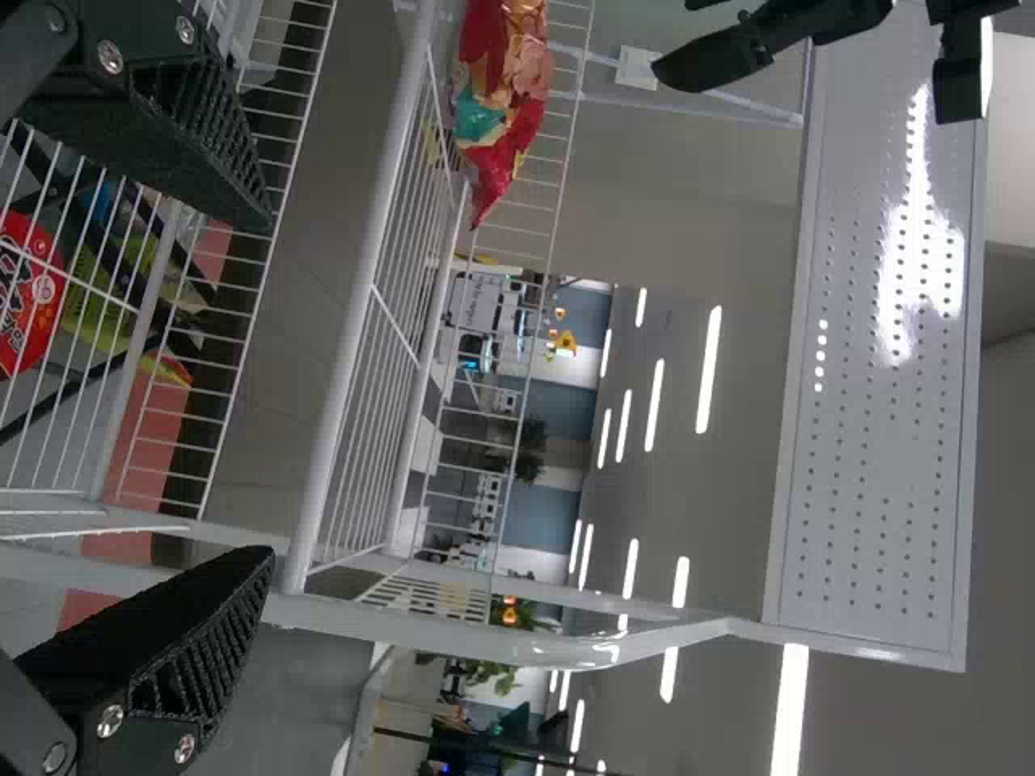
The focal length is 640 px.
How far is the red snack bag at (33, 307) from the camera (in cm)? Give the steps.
Real size ≈ 11.7 cm
Edge pixels: (33, 228), (33, 366)
Size in pixels = 366 − 228 = 138 px
Depth = focal length × real size / size in pixels = 640 × 11.7 / 138 = 54.3 cm
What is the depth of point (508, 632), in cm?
31.6
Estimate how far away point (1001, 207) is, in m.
1.73
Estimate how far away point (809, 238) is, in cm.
63.7
